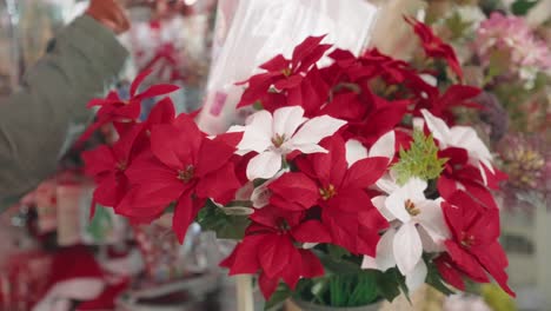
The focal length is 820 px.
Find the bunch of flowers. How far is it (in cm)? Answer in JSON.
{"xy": [322, 172], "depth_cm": 92.8}
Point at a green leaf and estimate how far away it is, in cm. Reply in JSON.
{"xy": [419, 159], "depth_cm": 101.1}
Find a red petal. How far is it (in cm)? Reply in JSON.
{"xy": [495, 264], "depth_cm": 96.3}
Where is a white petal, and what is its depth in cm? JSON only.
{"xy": [317, 130], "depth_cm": 95.6}
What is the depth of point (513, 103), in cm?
133.2
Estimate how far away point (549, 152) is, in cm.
126.3
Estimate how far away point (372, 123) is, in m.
1.044
